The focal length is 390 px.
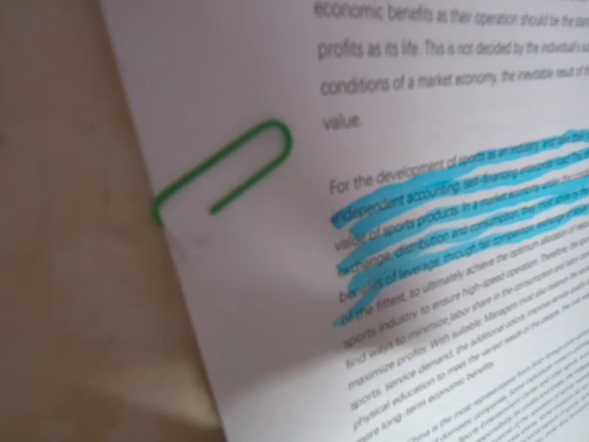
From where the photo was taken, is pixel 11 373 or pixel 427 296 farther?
pixel 427 296

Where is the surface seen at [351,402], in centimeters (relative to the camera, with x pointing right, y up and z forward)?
(1.6, -4.8, 10.4)

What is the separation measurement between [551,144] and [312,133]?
0.268 feet

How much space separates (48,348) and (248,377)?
0.037 metres

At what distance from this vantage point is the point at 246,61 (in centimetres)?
7.7

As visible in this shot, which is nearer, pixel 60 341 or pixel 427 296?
pixel 60 341

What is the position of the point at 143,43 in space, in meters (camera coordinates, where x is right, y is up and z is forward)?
(-0.023, 0.026, 0.072)

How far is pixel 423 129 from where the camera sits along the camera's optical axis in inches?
3.66

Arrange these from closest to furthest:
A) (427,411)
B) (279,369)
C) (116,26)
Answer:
(116,26), (279,369), (427,411)

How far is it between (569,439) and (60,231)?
0.218 m

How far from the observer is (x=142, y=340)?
8.1 cm

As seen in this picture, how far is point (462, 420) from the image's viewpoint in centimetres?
12.5

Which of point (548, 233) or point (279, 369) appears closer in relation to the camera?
point (279, 369)

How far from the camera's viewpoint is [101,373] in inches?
3.13

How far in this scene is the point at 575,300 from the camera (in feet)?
0.452

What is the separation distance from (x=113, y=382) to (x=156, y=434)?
1.5 cm

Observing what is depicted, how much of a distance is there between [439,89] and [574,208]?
0.250ft

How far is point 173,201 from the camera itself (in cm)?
7.8

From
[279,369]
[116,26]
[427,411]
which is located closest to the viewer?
[116,26]

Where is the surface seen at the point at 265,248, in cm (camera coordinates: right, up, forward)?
(-0.5, -0.6, 8.6)

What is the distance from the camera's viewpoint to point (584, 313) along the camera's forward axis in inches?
5.61

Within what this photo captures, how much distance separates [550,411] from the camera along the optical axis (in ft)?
0.486

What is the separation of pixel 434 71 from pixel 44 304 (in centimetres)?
8.9
